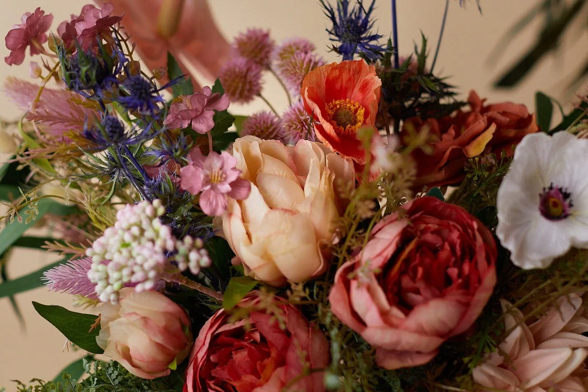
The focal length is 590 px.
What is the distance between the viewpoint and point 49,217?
582 mm

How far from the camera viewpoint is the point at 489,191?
1.25 ft

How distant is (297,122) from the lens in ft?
1.45

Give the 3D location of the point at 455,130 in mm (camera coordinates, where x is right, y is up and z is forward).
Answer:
(125, 51, 468)

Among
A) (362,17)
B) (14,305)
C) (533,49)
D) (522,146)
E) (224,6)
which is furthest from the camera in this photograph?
(224,6)

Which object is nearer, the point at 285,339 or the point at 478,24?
the point at 285,339

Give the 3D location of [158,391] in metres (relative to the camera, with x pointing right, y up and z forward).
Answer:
(-0.09, -0.13, 0.38)

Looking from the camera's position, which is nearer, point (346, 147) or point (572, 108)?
point (346, 147)

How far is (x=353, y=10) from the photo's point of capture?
0.44 m

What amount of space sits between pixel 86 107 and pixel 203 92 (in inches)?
2.9

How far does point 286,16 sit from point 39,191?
835 millimetres

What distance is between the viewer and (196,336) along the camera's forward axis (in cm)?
39

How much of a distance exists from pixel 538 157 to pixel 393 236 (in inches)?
3.4

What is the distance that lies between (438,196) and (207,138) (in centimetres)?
16

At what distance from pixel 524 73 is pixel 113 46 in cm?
82

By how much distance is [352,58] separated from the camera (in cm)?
44

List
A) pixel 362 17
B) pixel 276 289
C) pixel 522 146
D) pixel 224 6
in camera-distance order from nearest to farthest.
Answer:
pixel 522 146, pixel 276 289, pixel 362 17, pixel 224 6

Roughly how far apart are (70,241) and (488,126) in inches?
15.3

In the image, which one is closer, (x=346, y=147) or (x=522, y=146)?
(x=522, y=146)

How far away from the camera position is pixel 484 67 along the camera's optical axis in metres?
1.29

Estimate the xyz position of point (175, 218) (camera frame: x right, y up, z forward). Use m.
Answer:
(-0.07, -0.01, 0.35)

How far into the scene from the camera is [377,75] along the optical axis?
431 mm

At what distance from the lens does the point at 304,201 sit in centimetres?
33
